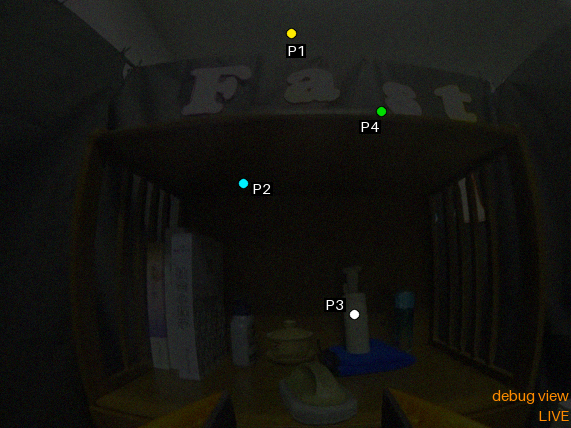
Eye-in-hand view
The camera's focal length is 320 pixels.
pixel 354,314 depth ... 520 mm.
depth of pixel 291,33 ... 2117 mm.
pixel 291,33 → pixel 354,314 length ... 2451 mm.
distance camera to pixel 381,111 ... 343 mm.
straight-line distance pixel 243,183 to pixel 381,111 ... 309 mm.
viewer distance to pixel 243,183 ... 580 mm.
